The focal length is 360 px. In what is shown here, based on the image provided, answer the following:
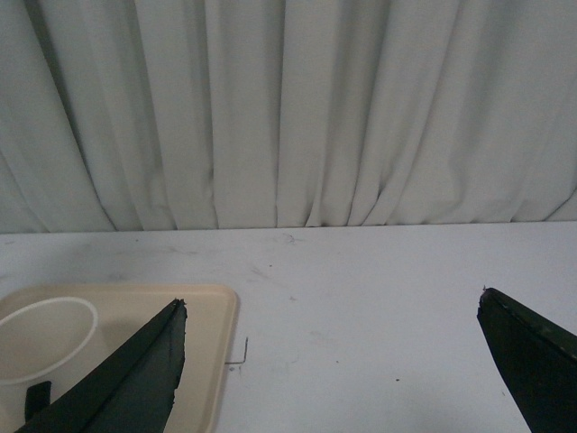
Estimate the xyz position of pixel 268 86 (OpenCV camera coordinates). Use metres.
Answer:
(-0.028, -0.179, 0.477)

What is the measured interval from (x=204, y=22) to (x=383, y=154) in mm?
304

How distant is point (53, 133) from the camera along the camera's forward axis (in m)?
0.490

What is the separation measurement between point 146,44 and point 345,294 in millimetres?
408

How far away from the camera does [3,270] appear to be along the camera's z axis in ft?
1.801

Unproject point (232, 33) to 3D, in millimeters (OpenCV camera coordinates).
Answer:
(-69, -227, 433)

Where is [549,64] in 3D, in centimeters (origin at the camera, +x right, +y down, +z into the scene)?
(35.0, -21.0, 47.8)

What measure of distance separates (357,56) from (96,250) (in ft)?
1.649

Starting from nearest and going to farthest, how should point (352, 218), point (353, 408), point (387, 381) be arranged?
point (353, 408)
point (387, 381)
point (352, 218)

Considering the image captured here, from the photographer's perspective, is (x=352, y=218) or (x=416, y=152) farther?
(x=352, y=218)

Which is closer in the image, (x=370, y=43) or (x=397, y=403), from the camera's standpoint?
(x=397, y=403)

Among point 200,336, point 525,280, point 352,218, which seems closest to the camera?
point 200,336

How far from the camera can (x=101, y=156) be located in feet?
1.712

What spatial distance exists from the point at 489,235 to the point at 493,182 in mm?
93

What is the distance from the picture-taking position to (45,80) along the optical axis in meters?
0.453

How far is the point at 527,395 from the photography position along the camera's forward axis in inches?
3.20

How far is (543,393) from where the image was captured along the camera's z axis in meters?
0.077

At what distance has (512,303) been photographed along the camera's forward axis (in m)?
0.087

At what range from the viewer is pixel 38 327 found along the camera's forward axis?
357 millimetres

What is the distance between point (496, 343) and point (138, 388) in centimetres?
8.6

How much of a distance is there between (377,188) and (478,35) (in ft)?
0.801

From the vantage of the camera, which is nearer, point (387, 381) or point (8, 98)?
point (387, 381)

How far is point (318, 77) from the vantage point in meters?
0.467
